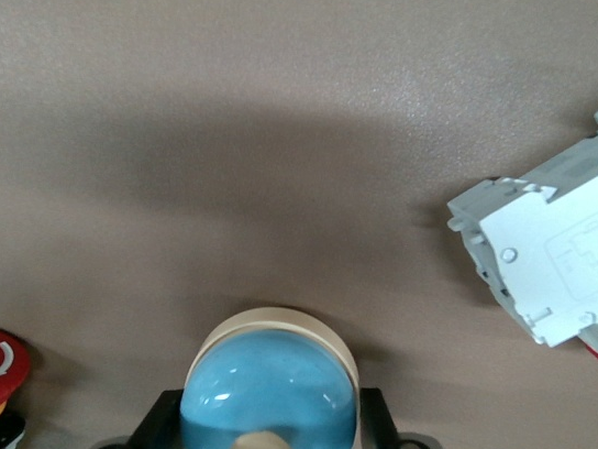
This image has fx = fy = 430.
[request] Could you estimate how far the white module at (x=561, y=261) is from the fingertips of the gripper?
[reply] 11.1cm
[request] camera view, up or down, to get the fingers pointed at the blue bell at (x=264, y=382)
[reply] up
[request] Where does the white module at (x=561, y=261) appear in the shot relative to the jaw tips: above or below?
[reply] above
